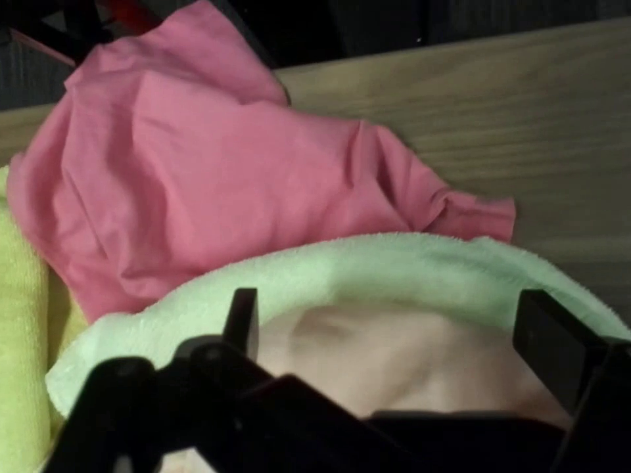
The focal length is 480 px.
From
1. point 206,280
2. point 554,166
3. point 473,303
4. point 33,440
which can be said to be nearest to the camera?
point 473,303

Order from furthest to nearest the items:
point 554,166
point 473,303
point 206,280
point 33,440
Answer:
point 33,440 > point 554,166 > point 206,280 > point 473,303

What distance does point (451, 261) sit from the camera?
20.7 cm

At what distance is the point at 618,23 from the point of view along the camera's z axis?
24.7 centimetres

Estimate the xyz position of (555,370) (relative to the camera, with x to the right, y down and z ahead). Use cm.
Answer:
(6.8, 3.8, 13.8)

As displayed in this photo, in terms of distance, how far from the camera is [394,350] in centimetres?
17.2

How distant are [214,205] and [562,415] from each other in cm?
18.4

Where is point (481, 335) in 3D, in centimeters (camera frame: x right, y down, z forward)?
(5.7, 3.4, 16.9)

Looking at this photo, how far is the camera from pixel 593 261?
25.0 cm

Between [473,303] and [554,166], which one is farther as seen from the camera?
[554,166]

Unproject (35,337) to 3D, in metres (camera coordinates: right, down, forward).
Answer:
(-0.167, 0.060, 0.282)

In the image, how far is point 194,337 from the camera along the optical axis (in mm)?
216

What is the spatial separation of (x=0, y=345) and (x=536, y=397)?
0.925 ft

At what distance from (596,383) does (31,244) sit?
29.1 cm

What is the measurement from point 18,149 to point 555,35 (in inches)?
13.21

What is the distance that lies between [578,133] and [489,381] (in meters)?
0.157

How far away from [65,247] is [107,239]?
5.9 centimetres

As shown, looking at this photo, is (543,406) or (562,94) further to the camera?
(562,94)

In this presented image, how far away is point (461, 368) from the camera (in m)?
0.163

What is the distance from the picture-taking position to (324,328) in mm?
183

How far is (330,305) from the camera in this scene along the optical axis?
0.194m

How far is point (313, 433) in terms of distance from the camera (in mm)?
82

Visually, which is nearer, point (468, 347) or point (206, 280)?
point (468, 347)
